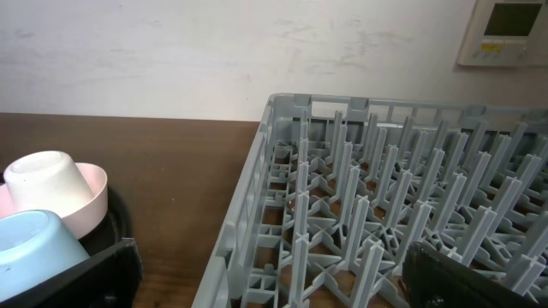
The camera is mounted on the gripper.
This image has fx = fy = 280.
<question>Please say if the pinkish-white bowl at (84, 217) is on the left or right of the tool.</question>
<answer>left</answer>
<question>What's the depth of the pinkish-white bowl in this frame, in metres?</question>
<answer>Maybe 0.299 m.</answer>
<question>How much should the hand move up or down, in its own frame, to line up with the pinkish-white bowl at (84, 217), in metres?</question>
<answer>The gripper should go 0.117 m down.</answer>
